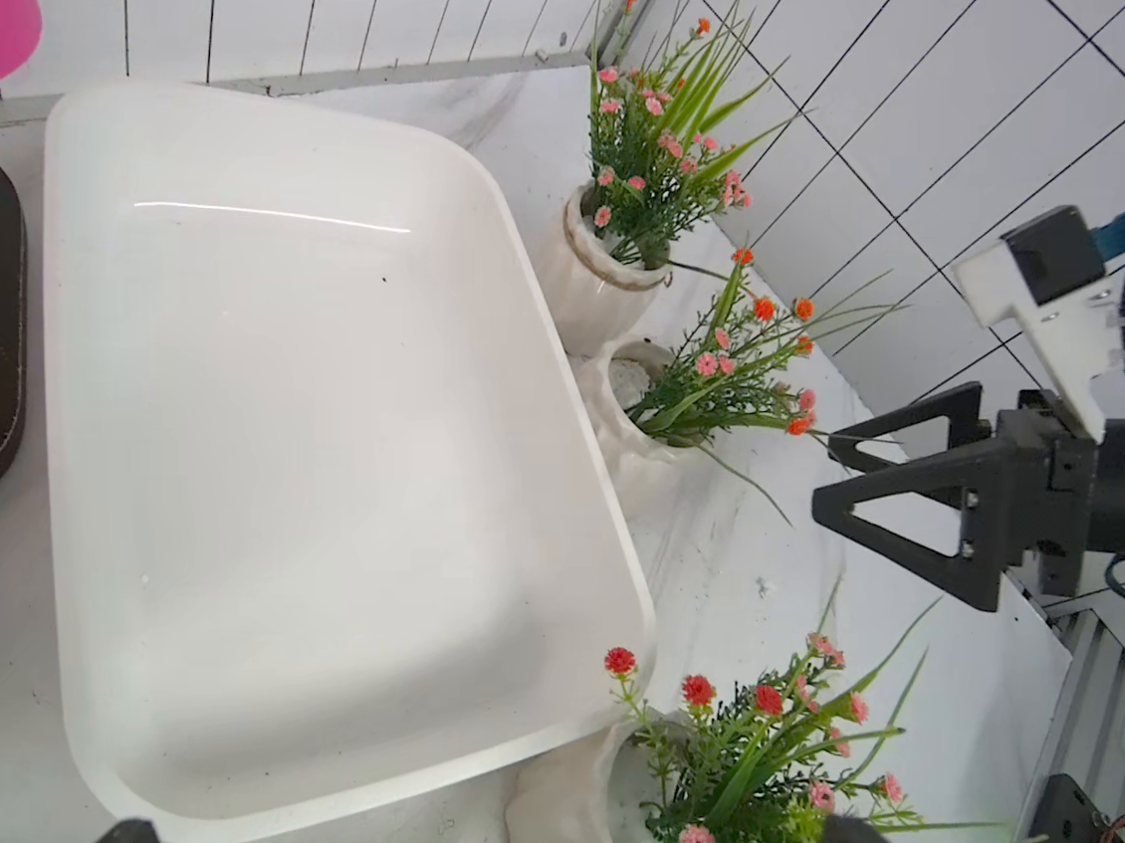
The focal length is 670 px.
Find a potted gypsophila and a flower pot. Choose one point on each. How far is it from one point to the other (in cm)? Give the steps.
Potted gypsophila: pixel (665, 178), depth ≈ 42.7 cm
Flower pot: pixel (598, 295), depth ≈ 44.9 cm
Difference in the image plane ≈ 7.4 cm
Depth difference = 44.9 - 42.7 = 2.2 cm
Total distance = √(difference in the image plane² + depth difference²) = √(7.4² + 2.2²) = 7.7 cm
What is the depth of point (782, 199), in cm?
67.4
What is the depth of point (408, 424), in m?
0.406
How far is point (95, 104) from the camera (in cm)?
33.9
